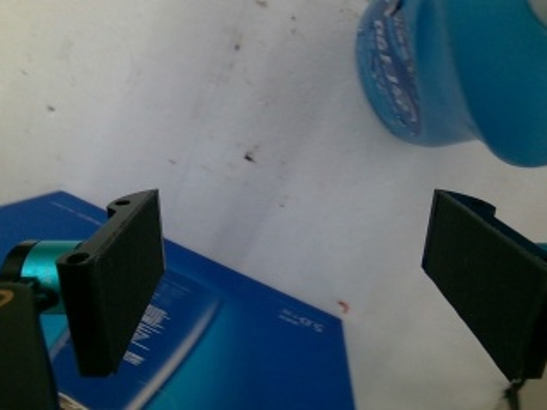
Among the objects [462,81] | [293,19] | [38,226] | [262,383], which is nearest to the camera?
[462,81]

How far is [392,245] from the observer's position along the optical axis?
0.908 feet

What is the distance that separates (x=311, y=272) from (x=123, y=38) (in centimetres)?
21.9

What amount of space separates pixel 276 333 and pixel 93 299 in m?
0.179

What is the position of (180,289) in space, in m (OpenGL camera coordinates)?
(-0.059, -0.054, -0.234)

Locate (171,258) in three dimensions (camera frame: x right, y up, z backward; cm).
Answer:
(-7.3, -3.9, -26.5)

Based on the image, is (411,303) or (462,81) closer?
(462,81)

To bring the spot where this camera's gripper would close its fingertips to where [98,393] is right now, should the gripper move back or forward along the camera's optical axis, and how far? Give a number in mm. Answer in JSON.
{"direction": "forward", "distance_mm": 28}

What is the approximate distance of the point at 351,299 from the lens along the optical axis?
29.0 centimetres

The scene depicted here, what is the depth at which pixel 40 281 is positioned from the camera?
75 mm

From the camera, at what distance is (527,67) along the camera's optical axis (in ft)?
0.311

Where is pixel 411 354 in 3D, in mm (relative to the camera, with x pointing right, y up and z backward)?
(109, -119, -296)

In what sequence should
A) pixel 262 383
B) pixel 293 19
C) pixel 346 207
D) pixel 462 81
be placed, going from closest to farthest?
pixel 462 81, pixel 262 383, pixel 293 19, pixel 346 207

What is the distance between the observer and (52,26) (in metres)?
0.260

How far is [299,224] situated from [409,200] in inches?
3.15

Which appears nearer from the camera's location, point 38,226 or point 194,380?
point 194,380

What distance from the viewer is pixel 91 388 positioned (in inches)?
5.61

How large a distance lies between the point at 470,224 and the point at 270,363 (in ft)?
0.491

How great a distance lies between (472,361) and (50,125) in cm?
37.5

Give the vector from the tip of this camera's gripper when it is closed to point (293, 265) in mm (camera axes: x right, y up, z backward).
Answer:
(9, -39, -173)

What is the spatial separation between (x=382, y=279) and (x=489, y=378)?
0.120 metres

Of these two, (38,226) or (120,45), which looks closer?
(38,226)

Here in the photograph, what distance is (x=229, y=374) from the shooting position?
18.2cm

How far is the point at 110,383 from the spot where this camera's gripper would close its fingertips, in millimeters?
104

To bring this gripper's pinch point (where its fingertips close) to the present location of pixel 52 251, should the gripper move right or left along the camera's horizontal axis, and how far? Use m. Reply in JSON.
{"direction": "left", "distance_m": 0.054}

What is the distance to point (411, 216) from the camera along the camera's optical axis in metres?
0.271

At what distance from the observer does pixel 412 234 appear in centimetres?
27.4
